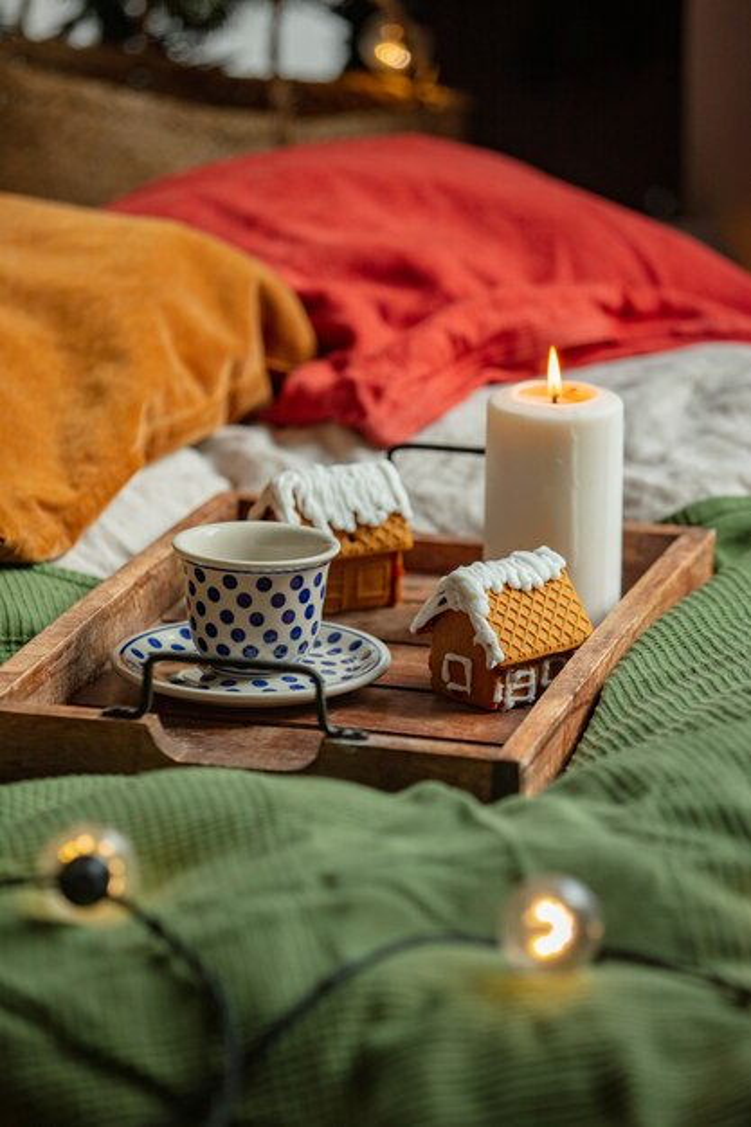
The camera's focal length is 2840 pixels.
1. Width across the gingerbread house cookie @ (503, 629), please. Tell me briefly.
0.1 metres, roughly.
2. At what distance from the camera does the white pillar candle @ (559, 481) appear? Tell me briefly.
Roughly 1.7 metres.
